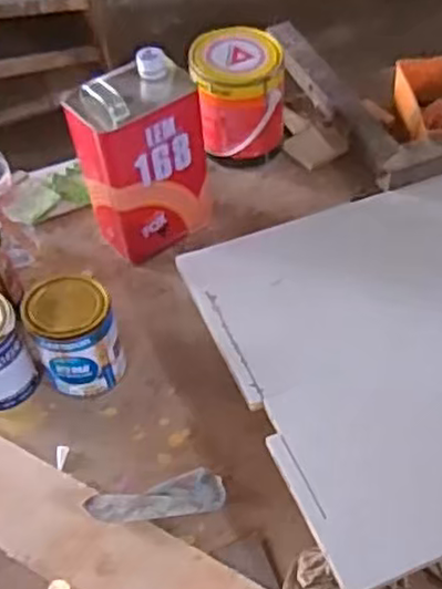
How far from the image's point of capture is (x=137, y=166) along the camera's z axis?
1074 mm

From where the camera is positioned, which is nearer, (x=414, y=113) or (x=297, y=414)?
(x=297, y=414)

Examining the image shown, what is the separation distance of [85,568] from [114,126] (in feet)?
1.872

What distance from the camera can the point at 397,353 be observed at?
0.922 meters

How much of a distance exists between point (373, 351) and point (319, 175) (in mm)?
467

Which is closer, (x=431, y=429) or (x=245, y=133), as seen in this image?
(x=431, y=429)

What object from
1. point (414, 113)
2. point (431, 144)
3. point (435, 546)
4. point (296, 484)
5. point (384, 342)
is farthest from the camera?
point (414, 113)

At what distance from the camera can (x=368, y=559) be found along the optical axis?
744 millimetres

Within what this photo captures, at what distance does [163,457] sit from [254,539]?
176mm

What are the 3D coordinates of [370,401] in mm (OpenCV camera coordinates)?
(188, 134, 878)

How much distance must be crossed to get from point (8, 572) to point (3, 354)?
10.85 inches

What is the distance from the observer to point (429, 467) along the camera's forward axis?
0.816 m

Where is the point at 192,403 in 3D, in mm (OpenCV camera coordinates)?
(-39, 153, 996)

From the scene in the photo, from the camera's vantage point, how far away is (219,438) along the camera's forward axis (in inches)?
37.51

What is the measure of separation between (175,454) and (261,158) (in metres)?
0.604

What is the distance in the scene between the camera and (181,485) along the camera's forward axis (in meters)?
0.890

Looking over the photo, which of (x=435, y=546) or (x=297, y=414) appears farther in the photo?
(x=297, y=414)

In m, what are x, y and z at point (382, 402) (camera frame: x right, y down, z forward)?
(0.203, 0.135, 0.875)

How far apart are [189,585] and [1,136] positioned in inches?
80.63

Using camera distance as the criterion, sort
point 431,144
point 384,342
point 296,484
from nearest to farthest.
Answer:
1. point 296,484
2. point 384,342
3. point 431,144

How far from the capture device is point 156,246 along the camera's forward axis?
1.180 meters

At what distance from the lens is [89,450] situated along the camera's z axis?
962mm

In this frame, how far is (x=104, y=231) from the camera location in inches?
46.20
